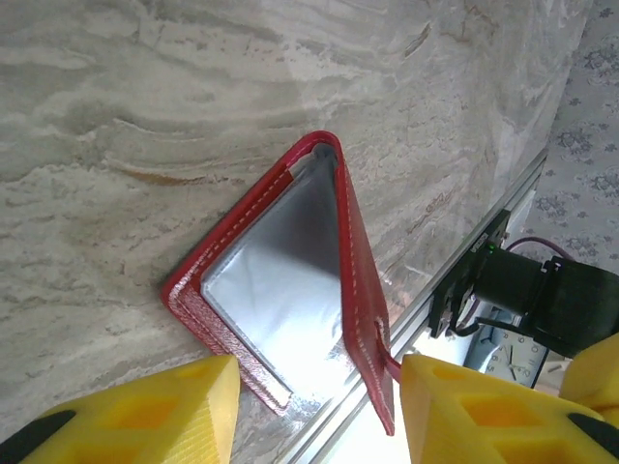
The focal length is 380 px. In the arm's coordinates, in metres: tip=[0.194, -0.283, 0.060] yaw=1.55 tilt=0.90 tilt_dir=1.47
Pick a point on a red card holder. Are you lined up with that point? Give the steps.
Red card holder: at (239, 292)
Spot straight below the gripper: (202, 299)
Offset right in the image ≈ 0.015 m
Offset up in the image ≈ -0.006 m
Image right, in the arm's axes = (cos(yaw), sin(yaw)) = (cos(1.55), sin(1.55)) = (0.021, 1.000)
Image up, in the arm's axes = (-sin(yaw), cos(yaw)) = (-1.000, 0.021)
Move = offset right × image right + offset up × image up = 0.015 × (0.021, 1.000) + (-0.006) × (-1.000, 0.021) = (0.006, 0.015) m
Goal = tip + move = (0.194, -0.283) + (0.006, 0.015) = (0.200, -0.268) m
Length of the move = √(0.006² + 0.015²) = 0.016 m
Lined up (within 0.02 m)? 0.016 < 0.02, so yes
